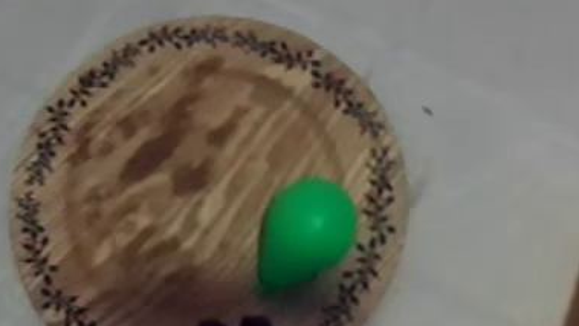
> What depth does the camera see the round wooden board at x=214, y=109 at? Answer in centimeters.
about 46.8 centimeters
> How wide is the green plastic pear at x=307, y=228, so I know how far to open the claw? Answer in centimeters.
about 6.3 centimeters
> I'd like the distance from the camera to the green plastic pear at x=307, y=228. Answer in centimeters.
about 38.0 centimeters
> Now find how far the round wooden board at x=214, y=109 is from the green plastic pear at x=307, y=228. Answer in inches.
about 5.6 inches
